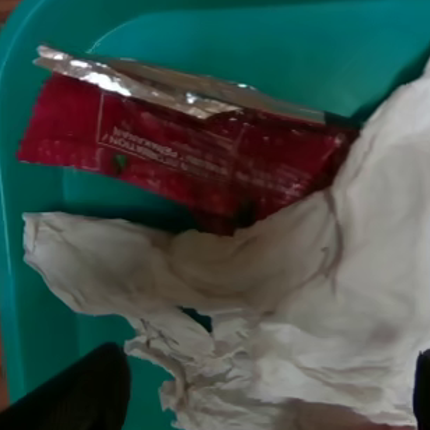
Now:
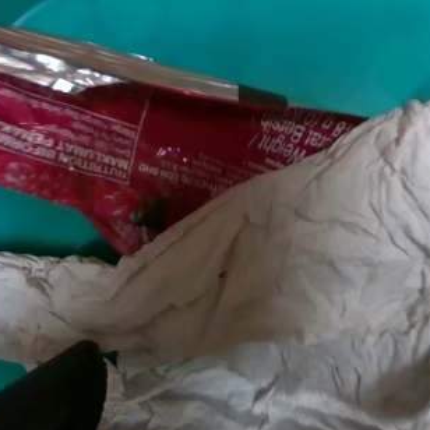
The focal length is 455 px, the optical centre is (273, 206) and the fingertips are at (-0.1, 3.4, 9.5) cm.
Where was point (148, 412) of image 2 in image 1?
[230, 364]
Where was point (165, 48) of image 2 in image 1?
[213, 63]
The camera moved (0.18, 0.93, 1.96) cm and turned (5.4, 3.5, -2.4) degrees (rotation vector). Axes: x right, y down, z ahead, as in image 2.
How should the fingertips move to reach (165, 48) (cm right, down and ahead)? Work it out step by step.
Match in image 1: (213, 63)
Lens distortion: small
Without the rotation = (213, 63) rotated by (-5.4, -3.5, 2.4) degrees = (191, 105)
Parallax in y = 105 − 48 = 57 px
Pixels from centre = 105 − 206 = -101 px
Depth = (focal length × move down − pixels from centre × move ahead) ÷ parallax = (455 × 0.93 − (-101) × 1.96) ÷ 57 = (423.15 − (-197.96)) ÷ 57 = 621.11 ÷ 57 = 10.9 cm
Right of the camera = (x − centre x) × depth ÷ focal length = (165 − 273) × 10.9 ÷ 455 = -2.6 cm
Down from the camera = (y − centre y) × depth ÷ focal length = (48 − 206) × 10.9 ÷ 455 = -3.8 cm
From the fingertips = (right, down, depth) − fingertips = (-2.6, -3.8, 10.9) − (-0.1, 3.4, 9.5) = (-2.5, -7.2, 1.4) cm
Would the fingertips close on that exact spot? no
